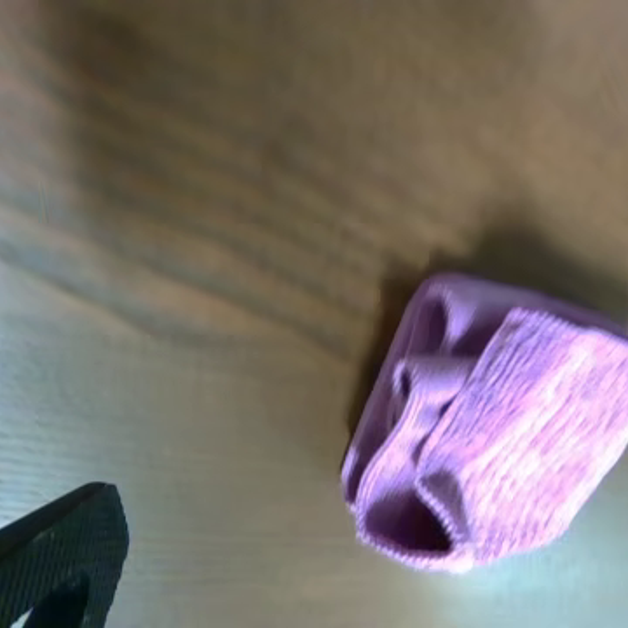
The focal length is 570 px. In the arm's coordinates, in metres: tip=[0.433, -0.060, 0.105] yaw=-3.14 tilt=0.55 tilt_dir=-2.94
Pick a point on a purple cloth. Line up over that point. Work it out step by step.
Purple cloth: pixel (518, 389)
Where the gripper would land: (192, 307)
Offset right in the image ≈ 0.106 m
Offset up in the image ≈ -0.036 m
Image right, in the arm's axes = (cos(yaw), sin(yaw)) = (cos(-3.14), sin(-3.14)) = (-1.000, -0.002)
Image up, in the arm's axes = (-sin(yaw), cos(yaw)) = (0.002, -1.000)
Move = offset right * image right + offset up * image up = 0.106 * (-1.000, -0.002) + (-0.036) * (0.002, -1.000) = (-0.106, 0.036) m
Target = tip + move = (0.433, -0.060) + (-0.106, 0.036) = (0.327, -0.024) m
Length of the move = sqrt((-0.106)^2 + 0.036^2) = 0.112 m
Already lined up (within 0.02 m)? 0.112 >= 0.02, so no
